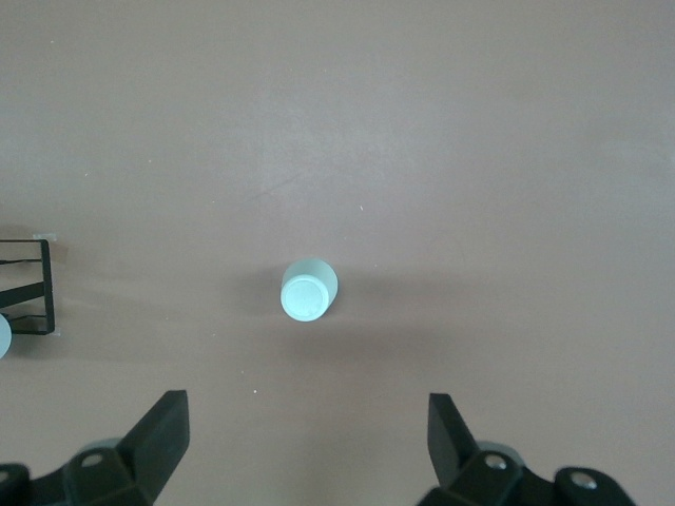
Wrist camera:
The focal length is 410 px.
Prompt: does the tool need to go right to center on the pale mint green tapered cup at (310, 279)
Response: No.

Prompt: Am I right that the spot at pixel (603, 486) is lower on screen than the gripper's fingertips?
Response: Yes.

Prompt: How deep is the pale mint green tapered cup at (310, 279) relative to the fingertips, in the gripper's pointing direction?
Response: The forward distance from the fingertips along the tool axis to the pale mint green tapered cup at (310, 279) is 12.2in.

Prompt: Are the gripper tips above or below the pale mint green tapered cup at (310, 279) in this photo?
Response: In the photo, the gripper tips are below the pale mint green tapered cup at (310, 279).

